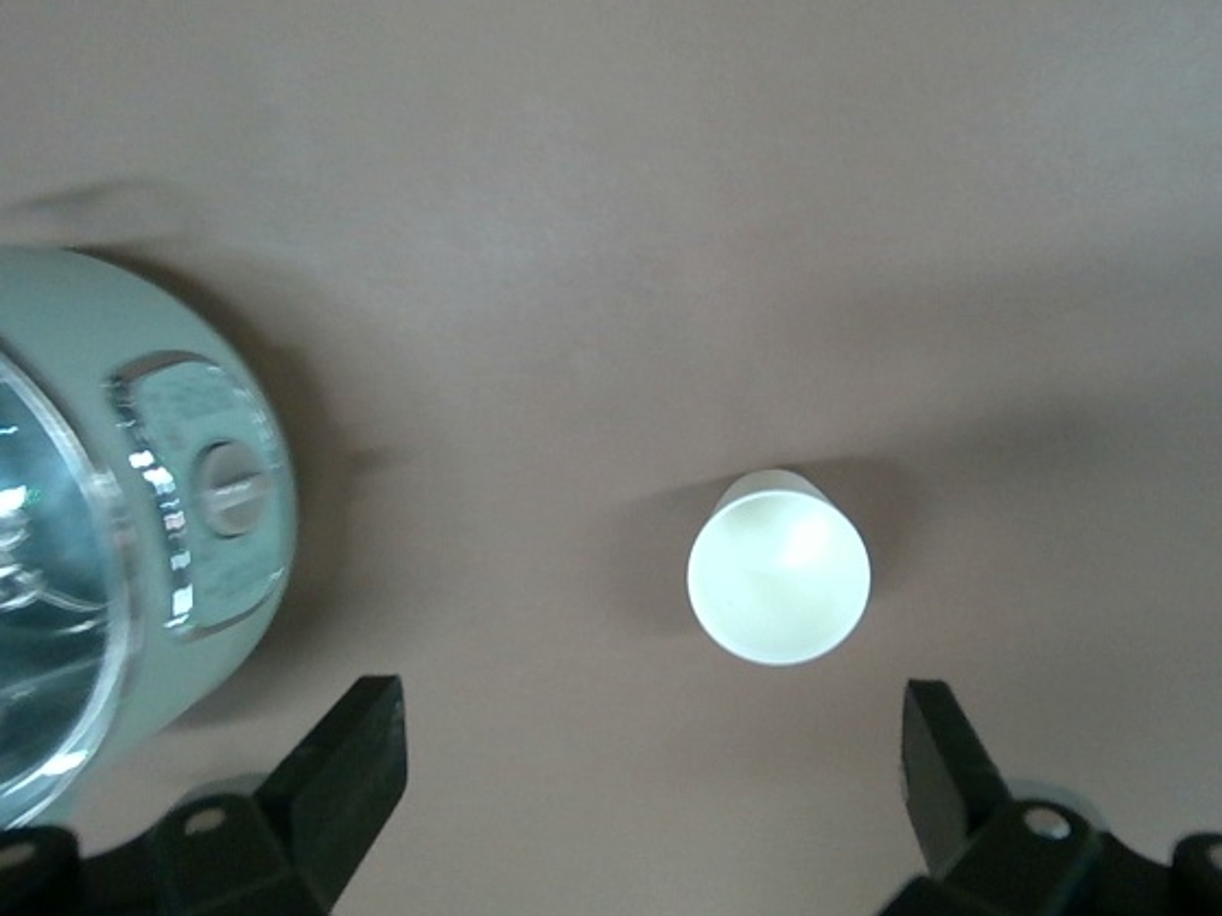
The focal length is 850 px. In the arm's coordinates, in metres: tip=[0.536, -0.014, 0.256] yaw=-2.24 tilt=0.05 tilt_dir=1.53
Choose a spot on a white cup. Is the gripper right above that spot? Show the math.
White cup: at (770, 571)
Going straight down, the gripper lands at: (707, 464)
Offset right in the picture ≈ 0.029 m
Offset up in the picture ≈ -0.030 m
Picture right, in the arm's axes = (cos(yaw), sin(yaw)) = (cos(-2.24), sin(-2.24)) = (-0.620, -0.784)
Picture up, in the arm's axes = (-sin(yaw), cos(yaw)) = (0.784, -0.620)
Move = offset right × picture right + offset up × picture up = 0.029 × (-0.620, -0.784) + (-0.030) × (0.784, -0.620) = (-0.041, -0.004) m
Target = tip + move = (0.536, -0.014) + (-0.041, -0.004) = (0.495, -0.018) m
Distance to move = √((-0.041)² + (-0.004)²) = 0.041 m
Lined up (within 0.02 m)? 0.041 ≥ 0.02, so no
